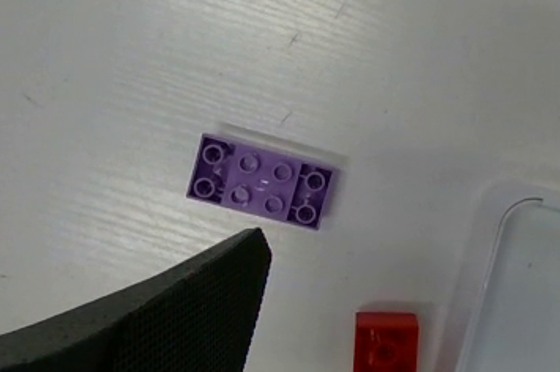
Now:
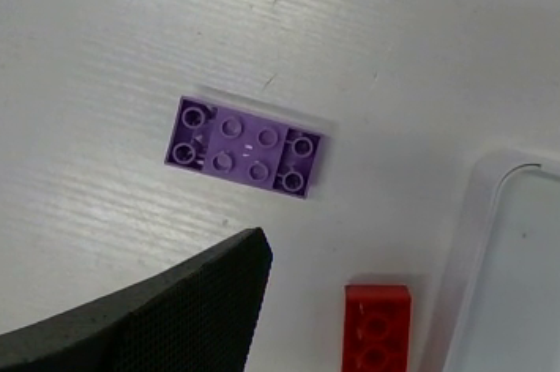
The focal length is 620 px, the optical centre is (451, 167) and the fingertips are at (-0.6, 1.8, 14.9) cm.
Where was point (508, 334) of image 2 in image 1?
[514, 363]
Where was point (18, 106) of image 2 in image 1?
[53, 143]
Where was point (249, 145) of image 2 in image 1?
[265, 180]
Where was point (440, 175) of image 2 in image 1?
[447, 208]
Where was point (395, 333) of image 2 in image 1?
[403, 359]
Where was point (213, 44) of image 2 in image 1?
[233, 84]
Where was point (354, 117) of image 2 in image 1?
[364, 151]
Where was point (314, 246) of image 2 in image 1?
[326, 276]
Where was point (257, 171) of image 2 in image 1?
[273, 204]
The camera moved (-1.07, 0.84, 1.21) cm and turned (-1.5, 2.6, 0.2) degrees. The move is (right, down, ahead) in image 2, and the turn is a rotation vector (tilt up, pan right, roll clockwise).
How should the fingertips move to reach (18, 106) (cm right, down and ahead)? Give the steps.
Match in image 1: (53, 143)
Lens distortion: small
Corrected for the turn = (53, 143) rotated by (1.5, -2.6, -0.2) degrees = (11, 127)
Disparity in y = 127 - 106 = 21 px
Pixels from centre = 127 - 167 = -40 px
Depth = (focal length * move down - pixels from centre * move ahead) / disparity = (620 * 0.84 - (-40) * 1.21) / 21 = (520.8 - (-48.4)) / 21 = 569.2 / 21 = 27.1 cm
Right of the camera ~ -19.3 cm
Down from the camera ~ -2.7 cm
From the fingertips = (right, down, depth) - fingertips = (-19.3, -2.7, 27.1) - (-0.6, 1.8, 14.9) = (-18.7, -4.5, 12.2) cm
Between the fingers? no
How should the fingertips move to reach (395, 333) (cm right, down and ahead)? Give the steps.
Match in image 1: (403, 359)
Lens distortion: small
Corrected for the turn = (403, 359) rotated by (1.5, -2.6, -0.2) degrees = (376, 342)
Disparity in x = 376 - 395 = -19 px
Pixels from centre = 376 - 451 = -75 px
Depth = (focal length * move right - pixels from centre * move ahead) / disparity = (620 * (-1.07) - (-75) * 1.21) / (-19) = (-663.4 - (-90.75)) / (-19) = -572.65 / (-19) = 30.1 cm
Right of the camera = (x - centre x) * depth / focal length = (395 - 451) * 30.1 / 620 = -2.7 cm
Down from the camera = (y - centre y) * depth / focal length = (333 - 167) * 30.1 / 620 = 8.1 cm
From the fingertips = (right, down, depth) - fingertips = (-2.7, 8.1, 30.1) - (-0.6, 1.8, 14.9) = (-2.1, 6.3, 15.2) cm
Between the fingers? no
